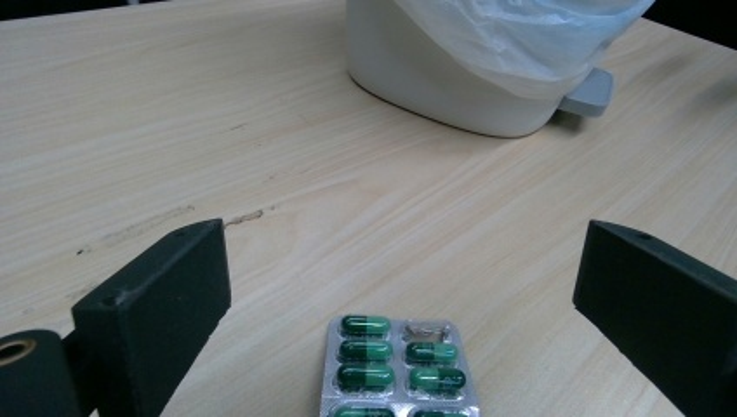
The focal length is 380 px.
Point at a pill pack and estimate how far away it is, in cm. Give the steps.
Pixel: (397, 374)
Endpoints: (325, 365), (466, 365)
Apparent size = 466 - 325 = 141 px
Actual size ≈ 5.7 cm
Depth = focal length * actual size / apparent size = 380 * 5.7 / 141 = 15.4 cm
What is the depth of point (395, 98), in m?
0.288
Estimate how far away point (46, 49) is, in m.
0.314
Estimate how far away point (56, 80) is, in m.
0.281
